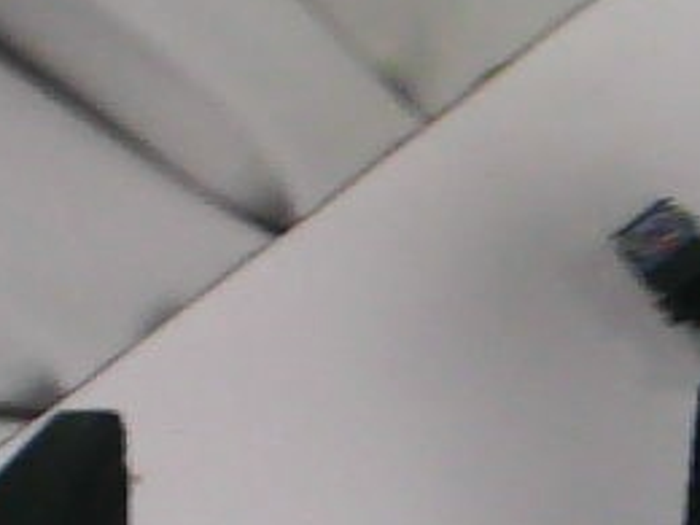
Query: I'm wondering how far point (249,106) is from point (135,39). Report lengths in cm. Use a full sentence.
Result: Measured point to point, point (135,39) and point (249,106) are 7.7 cm apart.
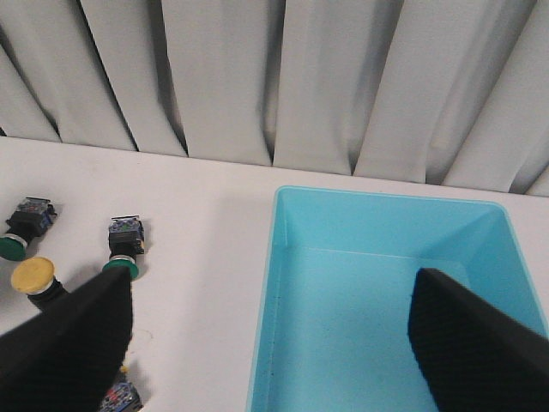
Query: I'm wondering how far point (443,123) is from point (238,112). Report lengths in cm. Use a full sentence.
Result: Measured point to point, point (238,112) and point (443,123) are 25.6 cm apart.
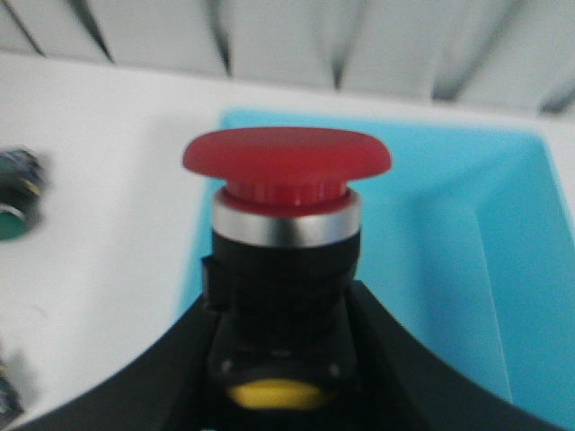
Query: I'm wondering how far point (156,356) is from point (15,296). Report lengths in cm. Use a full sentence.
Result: Measured point to point, point (15,296) and point (156,356) are 33.3 cm apart.
